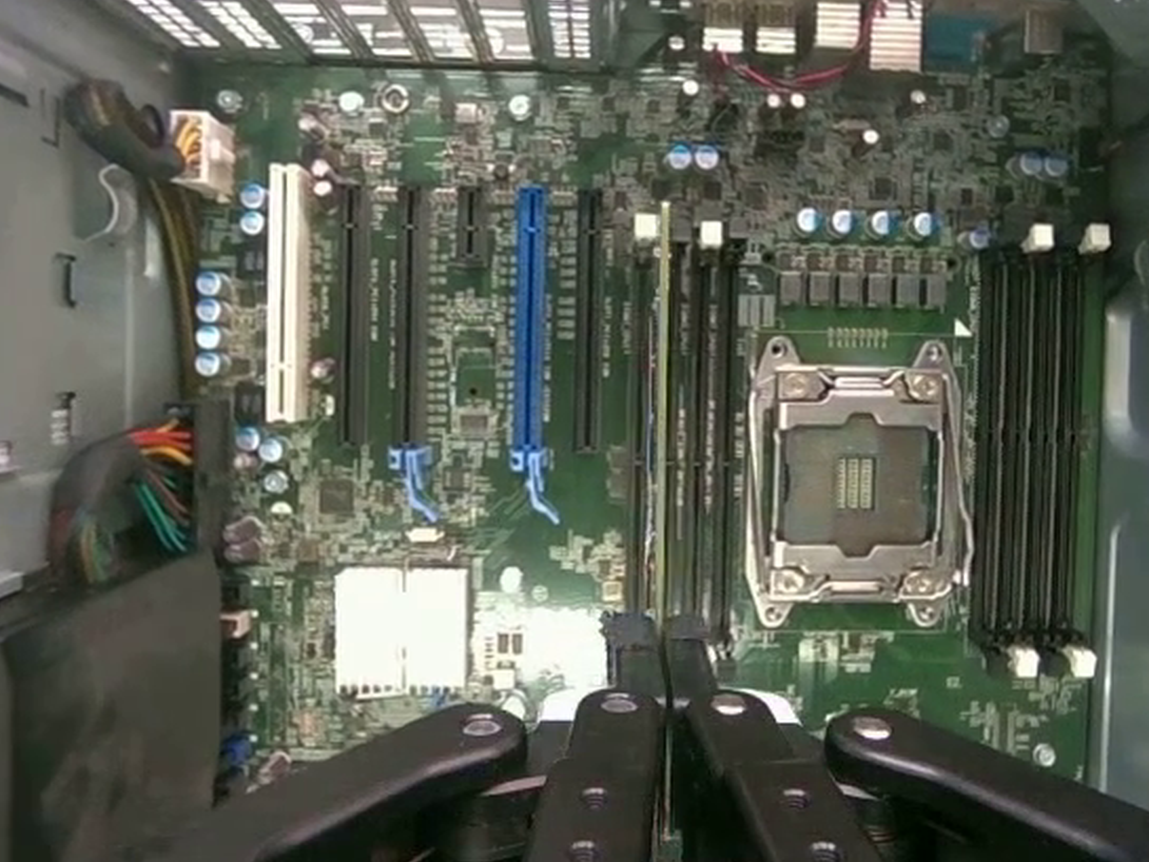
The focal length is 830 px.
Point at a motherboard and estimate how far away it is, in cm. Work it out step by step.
Pixel: (570, 350)
Edge pixels: (235, 408), (1097, 408)
Size in pixels = 1097 - 235 = 862 px
Real size: about 30.5 cm
Depth = focal length * real size / size in pixels = 830 * 30.5 / 862 = 29.4 cm
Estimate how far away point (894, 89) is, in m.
0.293
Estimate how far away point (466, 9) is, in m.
0.243
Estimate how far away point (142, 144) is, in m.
0.231
